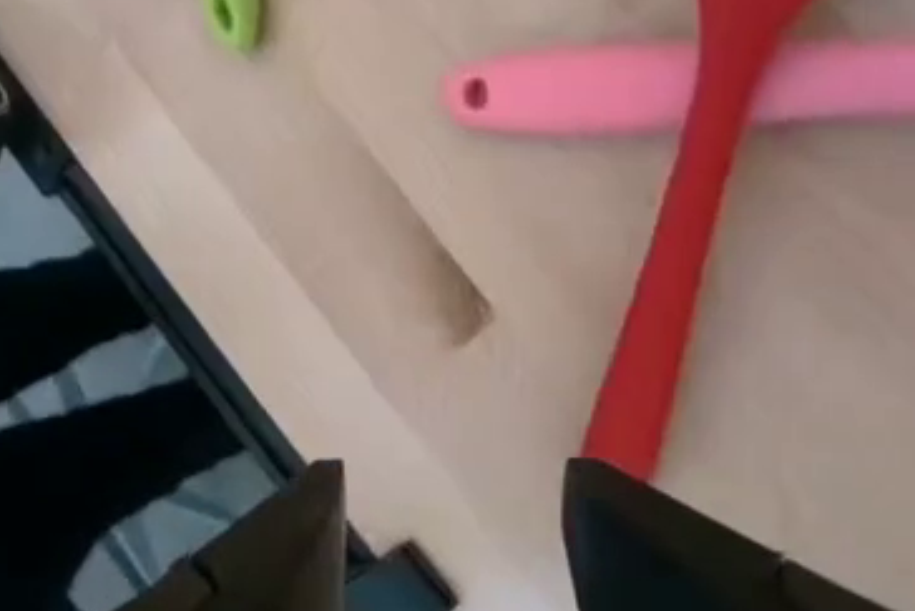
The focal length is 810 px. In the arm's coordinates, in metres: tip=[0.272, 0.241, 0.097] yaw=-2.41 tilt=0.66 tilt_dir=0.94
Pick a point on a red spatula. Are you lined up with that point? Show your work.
Red spatula: pixel (710, 197)
Spot straight below the gripper: (644, 308)
Error right in the image ≈ 0.007 m
Error up in the image ≈ 0.023 m
Image right, in the arm's axes = (cos(yaw), sin(yaw)) = (cos(-2.41), sin(-2.41)) = (-0.744, -0.668)
Image up, in the arm's axes = (-sin(yaw), cos(yaw)) = (0.668, -0.744)
Move = error right · image right + error up · image up = 0.007 · (-0.744, -0.668) + 0.023 · (0.668, -0.744) = (0.010, -0.022) m
Goal = tip + move = (0.272, 0.241) + (0.010, -0.022) = (0.282, 0.219) m
Length of the move = √(0.010² + (-0.022)²) = 0.024 m
Lined up (within 0.02 m)? 0.024 ≥ 0.02, so no
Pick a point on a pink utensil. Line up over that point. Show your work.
Pink utensil: pixel (823, 81)
Spot straight below the gripper: (644, 308)
Error right in the image ≈ 0.019 m
Error up in the image ≈ 0.044 m
Image right, in the arm's axes = (cos(yaw), sin(yaw)) = (cos(-2.41), sin(-2.41)) = (-0.744, -0.668)
Image up, in the arm's axes = (-sin(yaw), cos(yaw)) = (0.668, -0.744)
Move = error right · image right + error up · image up = 0.019 · (-0.744, -0.668) + 0.044 · (0.668, -0.744) = (0.015, -0.045) m
Goal = tip + move = (0.272, 0.241) + (0.015, -0.045) = (0.287, 0.196) m
Length of the move = √(0.015² + (-0.045)²) = 0.047 m
Lined up to begin with (within 0.02 m)? 0.047 ≥ 0.02, so no
